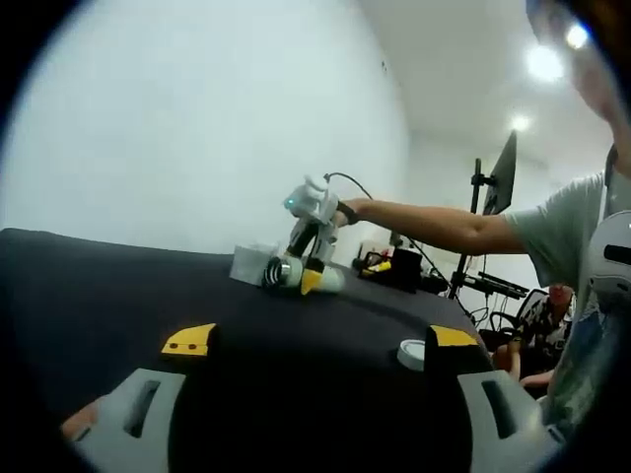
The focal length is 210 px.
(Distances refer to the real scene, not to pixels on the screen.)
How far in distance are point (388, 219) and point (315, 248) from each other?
0.144 meters

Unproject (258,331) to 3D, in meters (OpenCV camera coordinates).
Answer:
(-0.070, 0.110, 0.217)

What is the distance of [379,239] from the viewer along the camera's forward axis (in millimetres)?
1865

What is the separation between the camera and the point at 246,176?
1.867ft

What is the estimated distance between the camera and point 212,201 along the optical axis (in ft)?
1.617

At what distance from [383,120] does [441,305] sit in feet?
4.522

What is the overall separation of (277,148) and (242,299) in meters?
0.520

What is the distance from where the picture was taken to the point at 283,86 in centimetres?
56.8

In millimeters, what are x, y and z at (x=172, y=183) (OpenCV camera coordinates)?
(-338, -122, 382)

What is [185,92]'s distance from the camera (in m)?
0.324

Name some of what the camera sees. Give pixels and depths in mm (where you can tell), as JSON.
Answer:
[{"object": "stand", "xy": [476, 197], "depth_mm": 818}, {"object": "table", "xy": [118, 286]}, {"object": "box", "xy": [248, 264], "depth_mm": 372}, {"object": "round white lid", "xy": [411, 353], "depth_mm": 209}]

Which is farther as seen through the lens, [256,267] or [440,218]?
[256,267]

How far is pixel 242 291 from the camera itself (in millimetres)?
324

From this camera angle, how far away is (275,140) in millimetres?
622

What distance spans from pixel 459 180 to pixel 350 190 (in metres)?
1.834

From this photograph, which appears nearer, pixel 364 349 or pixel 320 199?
pixel 364 349

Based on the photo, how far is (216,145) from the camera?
0.453 meters

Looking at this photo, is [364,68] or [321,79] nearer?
[321,79]
